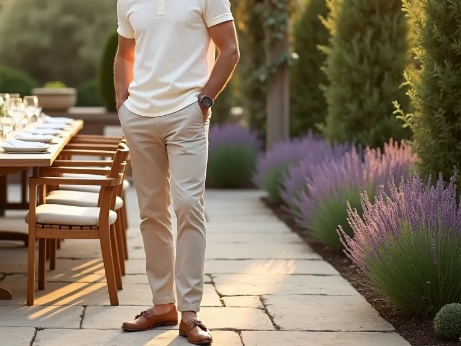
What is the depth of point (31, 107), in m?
6.55
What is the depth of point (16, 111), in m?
6.18
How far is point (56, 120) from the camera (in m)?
6.95
